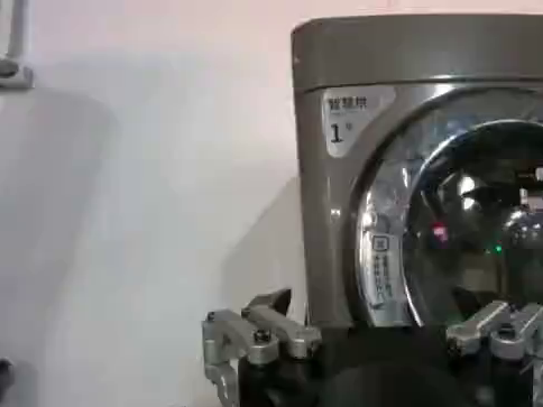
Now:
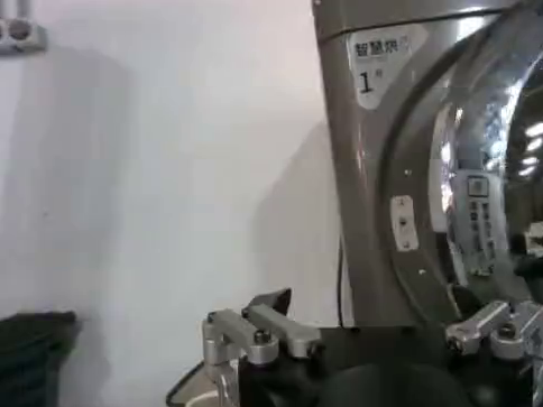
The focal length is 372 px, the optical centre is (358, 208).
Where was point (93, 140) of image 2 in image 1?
[64, 178]
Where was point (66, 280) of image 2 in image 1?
[5, 325]
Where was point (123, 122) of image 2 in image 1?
[99, 163]
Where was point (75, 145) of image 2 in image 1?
[44, 182]
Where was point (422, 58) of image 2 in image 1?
[389, 116]
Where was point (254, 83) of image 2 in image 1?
[234, 134]
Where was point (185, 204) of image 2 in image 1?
[151, 248]
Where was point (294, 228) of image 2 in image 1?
[262, 277]
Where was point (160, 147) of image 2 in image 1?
[133, 189]
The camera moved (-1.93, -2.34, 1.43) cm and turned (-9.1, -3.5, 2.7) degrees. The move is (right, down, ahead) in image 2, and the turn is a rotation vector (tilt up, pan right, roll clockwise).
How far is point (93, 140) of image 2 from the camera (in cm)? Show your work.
Match in image 1: (64, 178)
Lens distortion: small
Corrected for the turn = (64, 178) rotated by (9.1, 3.5, -2.7) degrees = (91, 133)
Shift in y = 133 − 140 = -7 px, too small to triangulate
Depth ≈ 133.5 cm
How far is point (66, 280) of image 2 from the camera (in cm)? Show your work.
Match in image 1: (5, 325)
Lens distortion: small
Corrected for the turn = (5, 325) rotated by (9.1, 3.5, -2.7) degrees = (62, 273)
Shift in y = 273 − 280 = -7 px, too small to triangulate
Depth ≈ 128.3 cm
